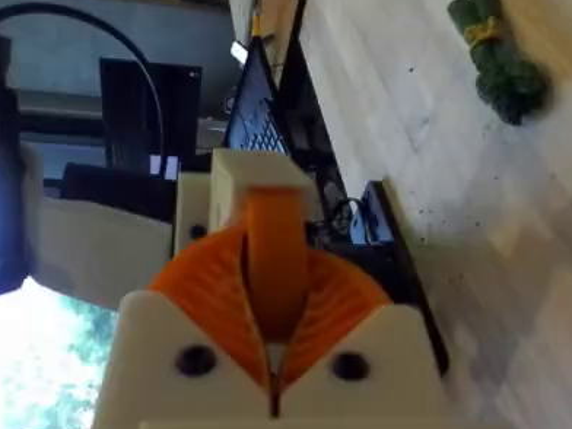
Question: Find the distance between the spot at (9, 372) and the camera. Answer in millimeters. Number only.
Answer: 2477

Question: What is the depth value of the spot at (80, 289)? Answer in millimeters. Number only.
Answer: 293

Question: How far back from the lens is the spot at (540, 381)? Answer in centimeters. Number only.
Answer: 28.9

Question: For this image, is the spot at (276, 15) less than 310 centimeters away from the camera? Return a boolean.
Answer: True

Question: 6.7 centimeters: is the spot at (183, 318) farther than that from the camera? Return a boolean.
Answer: True

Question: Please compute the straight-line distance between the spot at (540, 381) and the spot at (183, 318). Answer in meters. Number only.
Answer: 0.224

